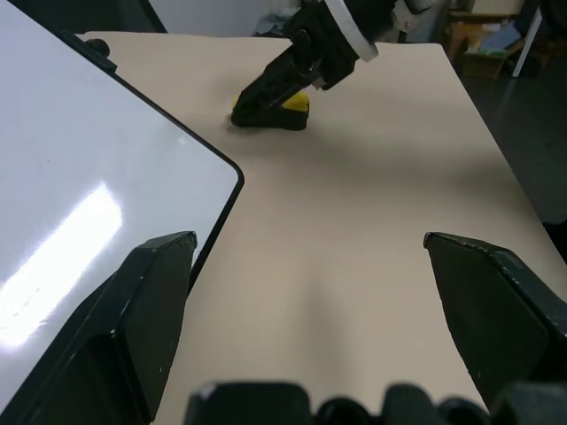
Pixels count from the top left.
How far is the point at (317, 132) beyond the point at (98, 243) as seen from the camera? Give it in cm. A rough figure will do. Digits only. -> 20
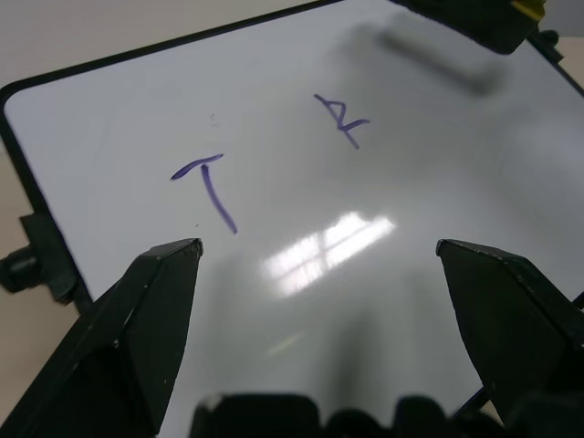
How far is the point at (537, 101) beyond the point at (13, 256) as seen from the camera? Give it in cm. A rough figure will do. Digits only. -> 11
